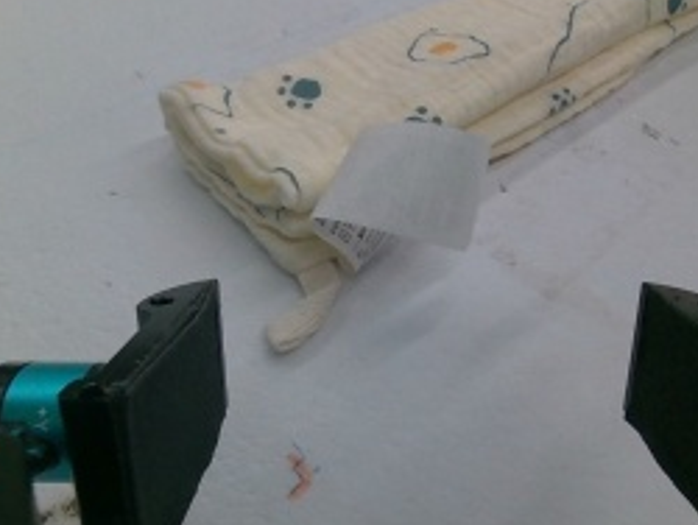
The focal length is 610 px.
**Measure the width of the small white tag at pixel (403, 191) from the image. In millimeters, please.**
29 mm.

**Please, the length of the small white tag at pixel (403, 191) (millimeters)?**
40 mm.

**Need depth of the small white tag at pixel (403, 191) from the camera. In millimeters, please.**
152 mm.

